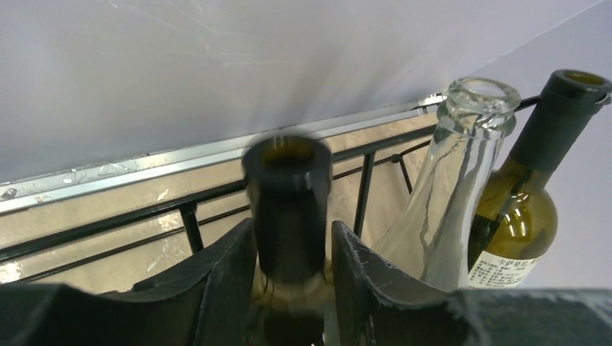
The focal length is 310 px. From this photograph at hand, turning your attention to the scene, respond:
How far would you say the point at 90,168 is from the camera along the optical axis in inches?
11.51

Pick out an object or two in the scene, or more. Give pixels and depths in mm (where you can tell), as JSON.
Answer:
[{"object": "clear bottle", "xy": [462, 187]}, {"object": "wine rack", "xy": [191, 225], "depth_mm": 117}, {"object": "green bottle", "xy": [523, 209], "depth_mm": 212}, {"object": "wine bottle", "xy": [286, 209], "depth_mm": 100}]

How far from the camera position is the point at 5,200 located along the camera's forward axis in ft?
0.865

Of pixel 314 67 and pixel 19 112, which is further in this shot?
pixel 314 67

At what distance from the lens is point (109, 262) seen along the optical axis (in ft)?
0.891

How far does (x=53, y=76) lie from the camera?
0.559 feet

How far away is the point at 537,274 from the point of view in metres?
0.427

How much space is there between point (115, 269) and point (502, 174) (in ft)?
1.062

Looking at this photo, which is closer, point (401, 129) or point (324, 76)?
point (324, 76)

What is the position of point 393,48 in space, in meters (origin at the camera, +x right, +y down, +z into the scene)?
(0.076, -0.114, 0.281)

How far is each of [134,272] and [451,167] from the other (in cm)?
27.5

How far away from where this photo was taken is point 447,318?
3.2cm

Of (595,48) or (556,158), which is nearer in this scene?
(556,158)

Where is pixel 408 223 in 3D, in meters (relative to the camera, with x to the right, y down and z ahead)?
(0.057, 0.028, 0.179)

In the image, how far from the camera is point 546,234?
215mm

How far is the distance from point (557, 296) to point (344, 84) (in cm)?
30.7

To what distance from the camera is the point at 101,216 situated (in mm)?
278

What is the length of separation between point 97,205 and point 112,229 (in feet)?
0.713
